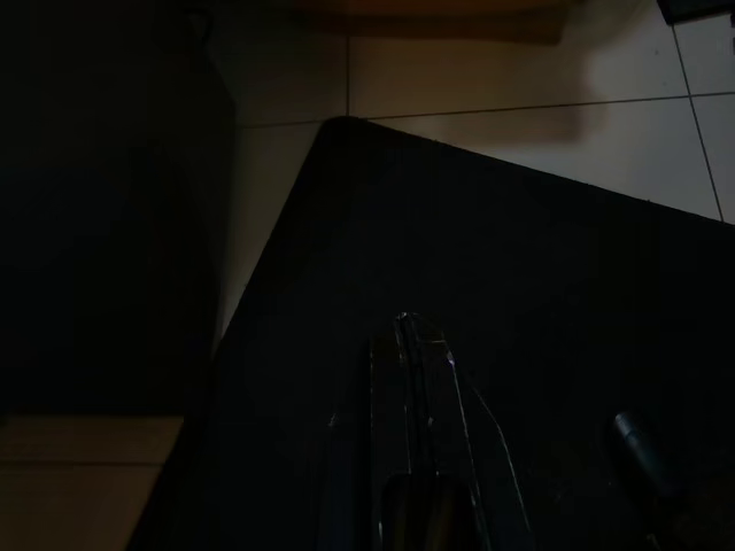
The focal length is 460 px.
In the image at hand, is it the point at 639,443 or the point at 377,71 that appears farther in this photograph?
the point at 377,71

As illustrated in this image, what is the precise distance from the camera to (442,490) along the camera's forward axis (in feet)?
0.214

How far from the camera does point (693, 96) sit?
28.53 inches

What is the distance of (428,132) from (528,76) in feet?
0.681

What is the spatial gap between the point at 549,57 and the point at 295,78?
45.5 centimetres

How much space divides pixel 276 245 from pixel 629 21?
72.5 centimetres

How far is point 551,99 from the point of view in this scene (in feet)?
2.536

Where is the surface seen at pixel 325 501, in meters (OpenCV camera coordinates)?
(-0.007, 0.033, 0.067)

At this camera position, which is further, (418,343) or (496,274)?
(496,274)

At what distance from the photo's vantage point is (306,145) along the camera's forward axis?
2.597ft

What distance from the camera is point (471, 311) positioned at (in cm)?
64.9

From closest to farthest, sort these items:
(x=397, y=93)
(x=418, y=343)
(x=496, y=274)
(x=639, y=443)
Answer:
(x=418, y=343) < (x=639, y=443) < (x=496, y=274) < (x=397, y=93)

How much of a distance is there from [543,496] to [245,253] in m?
0.538

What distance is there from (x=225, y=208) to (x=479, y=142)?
427mm

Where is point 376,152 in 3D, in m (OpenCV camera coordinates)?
(0.010, -0.210, 0.771)

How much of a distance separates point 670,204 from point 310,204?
0.547 metres

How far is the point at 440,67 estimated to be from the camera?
812 mm

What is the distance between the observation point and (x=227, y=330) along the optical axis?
2.192ft

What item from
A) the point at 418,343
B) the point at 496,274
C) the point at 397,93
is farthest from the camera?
the point at 397,93

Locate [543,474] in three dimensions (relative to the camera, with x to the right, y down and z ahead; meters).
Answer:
(0.218, 0.250, 0.570)

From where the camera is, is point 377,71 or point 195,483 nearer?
point 195,483

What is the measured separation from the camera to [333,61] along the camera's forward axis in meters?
0.834

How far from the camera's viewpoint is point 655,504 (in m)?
0.520
